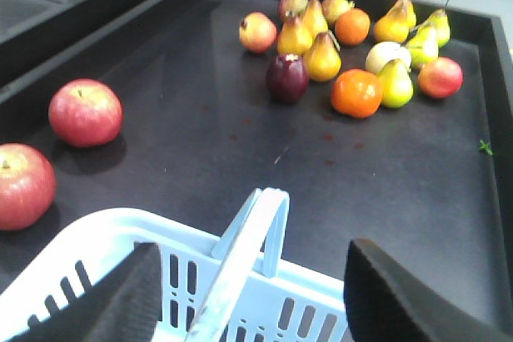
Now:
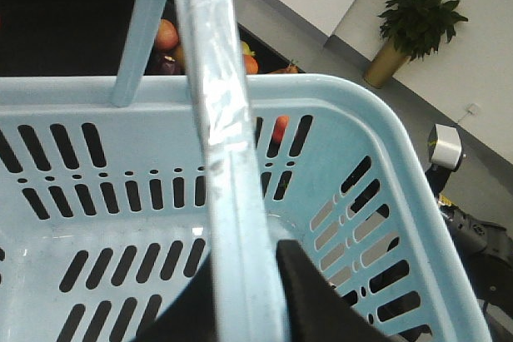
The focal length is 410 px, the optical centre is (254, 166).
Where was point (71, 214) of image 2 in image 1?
out of view
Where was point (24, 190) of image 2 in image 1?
out of view
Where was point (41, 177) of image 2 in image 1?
out of view
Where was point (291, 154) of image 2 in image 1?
out of view
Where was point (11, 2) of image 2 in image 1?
[104, 69]
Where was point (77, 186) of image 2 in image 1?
out of view
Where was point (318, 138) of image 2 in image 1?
out of view
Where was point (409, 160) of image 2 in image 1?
out of view
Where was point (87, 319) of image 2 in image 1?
out of view
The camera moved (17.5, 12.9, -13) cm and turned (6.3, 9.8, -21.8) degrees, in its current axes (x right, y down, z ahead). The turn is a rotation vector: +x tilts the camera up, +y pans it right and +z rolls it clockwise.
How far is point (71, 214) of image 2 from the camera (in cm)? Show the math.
Match in image 1: out of view, so can't triangulate
Depth by eye ≈ 31.6 cm
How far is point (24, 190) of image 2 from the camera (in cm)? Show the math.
Match in image 1: out of view, so can't triangulate
Depth by eye ≈ 28.8 cm
